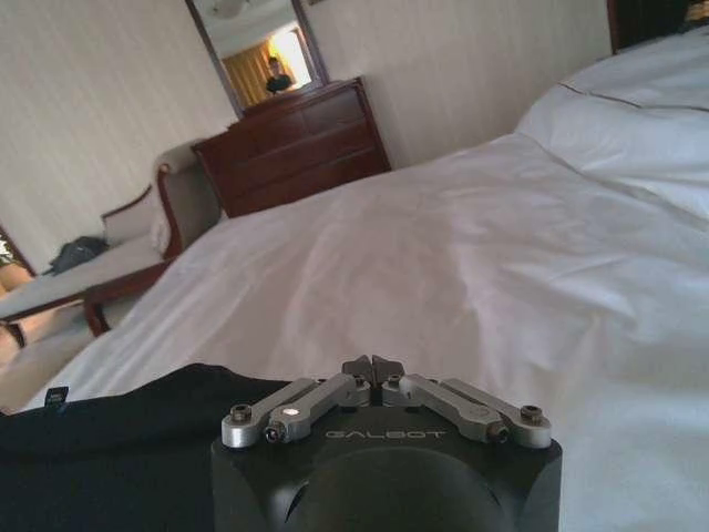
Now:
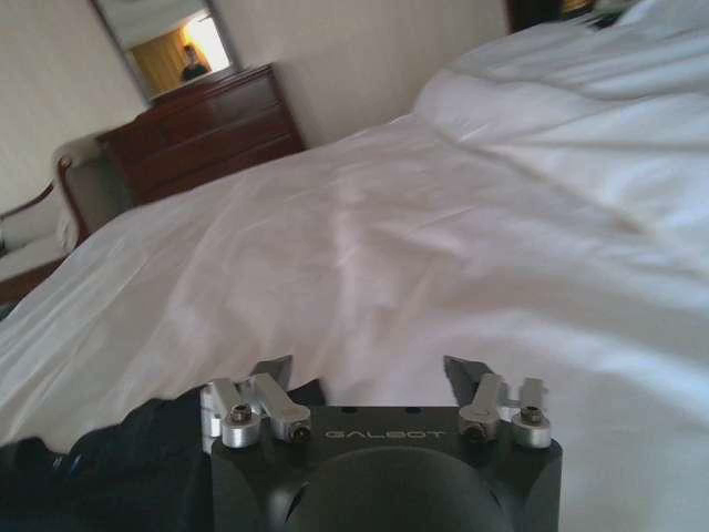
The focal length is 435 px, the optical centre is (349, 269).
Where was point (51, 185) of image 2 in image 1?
[149, 189]
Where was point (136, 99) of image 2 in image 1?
[229, 109]
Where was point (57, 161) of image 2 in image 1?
[157, 167]
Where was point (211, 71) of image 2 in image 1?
[297, 83]
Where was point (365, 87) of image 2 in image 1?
[450, 99]
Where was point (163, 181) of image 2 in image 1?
[249, 188]
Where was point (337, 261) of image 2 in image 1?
[468, 303]
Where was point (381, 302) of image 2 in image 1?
[534, 360]
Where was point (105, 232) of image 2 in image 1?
[206, 242]
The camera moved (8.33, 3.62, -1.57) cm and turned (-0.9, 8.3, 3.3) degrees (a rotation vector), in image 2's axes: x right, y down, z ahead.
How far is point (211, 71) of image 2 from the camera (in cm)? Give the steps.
Same point in image 1: (297, 83)
Lens distortion: small
Without the rotation = (297, 83) rotated by (0.9, -8.3, -3.3) degrees = (220, 74)
Shift in x = 220 - 211 = 9 px, too small to triangulate
Depth ~ 285.1 cm
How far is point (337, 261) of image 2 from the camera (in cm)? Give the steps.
Same point in image 1: (468, 303)
Lens distortion: small
Without the rotation = (468, 303) rotated by (0.9, -8.3, -3.3) degrees = (404, 290)
Shift in x = 404 - 337 = 67 px
Pixels from centre = 404 - 349 = 55 px
Depth = (focal length * move right - pixels from centre * move ahead) / shift = (435 * 8.33 - 55 * (-1.57)) / 67 = (3623.55 - (-86.35)) / 67 = 3709.9 / 67 = 55.4 cm
